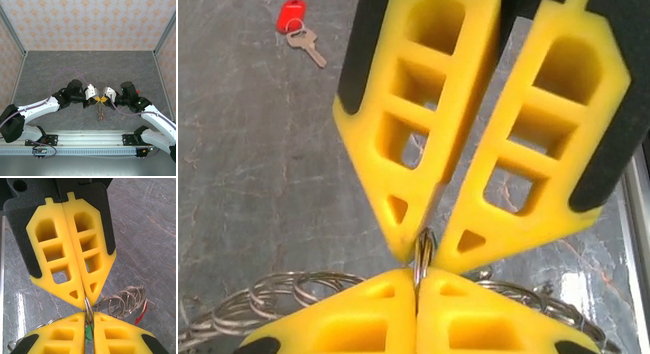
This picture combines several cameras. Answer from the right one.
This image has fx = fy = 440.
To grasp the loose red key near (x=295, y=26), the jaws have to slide left.
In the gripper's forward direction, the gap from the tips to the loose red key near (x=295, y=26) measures 33 centimeters.
